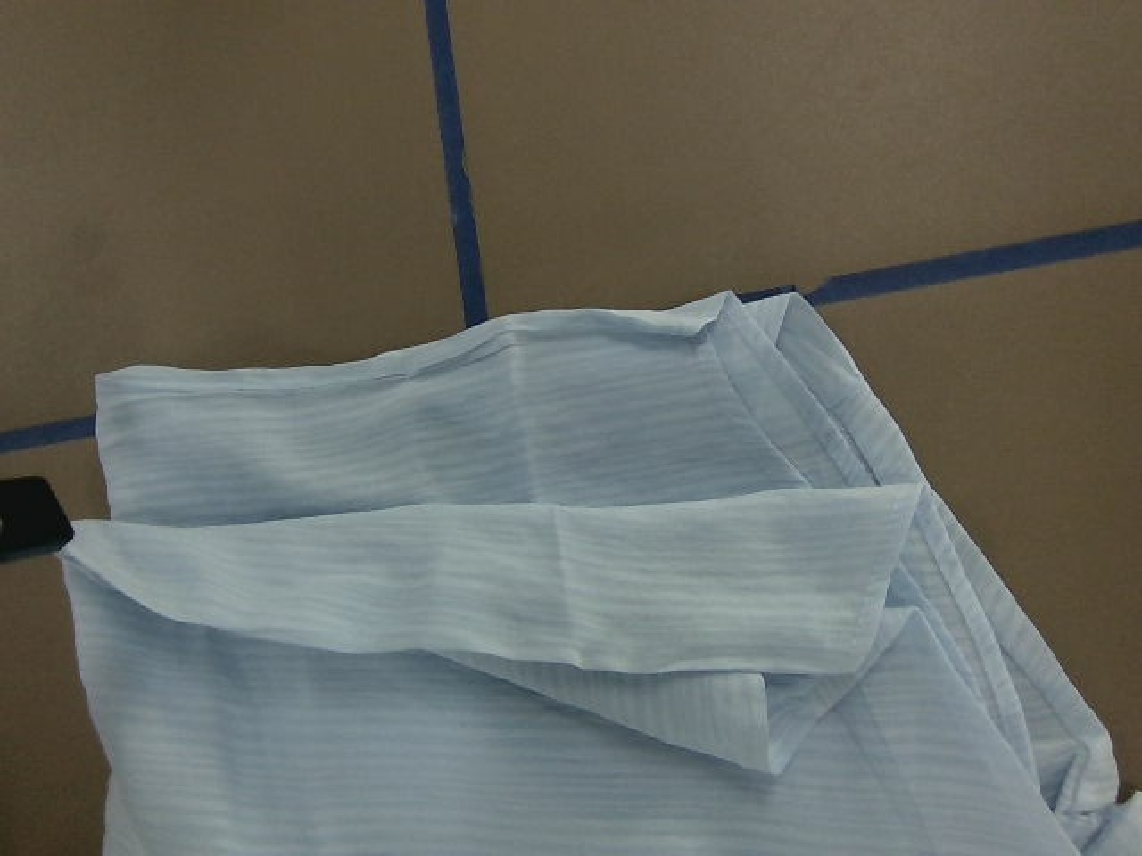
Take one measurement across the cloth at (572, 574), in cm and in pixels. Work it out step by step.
Physical span ≈ 34.3 cm
Opposite edges: (66, 574), (994, 574)
Apparent span = 994 - 66 = 928 px
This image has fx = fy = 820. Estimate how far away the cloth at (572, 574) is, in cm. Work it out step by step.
Distance from the camera = focal length · physical span / apparent span = 820 · 34.3 / 928 = 30.3 cm
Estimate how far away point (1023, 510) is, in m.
0.283
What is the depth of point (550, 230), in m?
0.335
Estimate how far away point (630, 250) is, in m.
0.327
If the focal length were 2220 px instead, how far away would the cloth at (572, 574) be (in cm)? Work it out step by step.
Distance from the camera = focal length · physical span / apparent span = 2220 · 34.3 / 928 = 82.1 cm
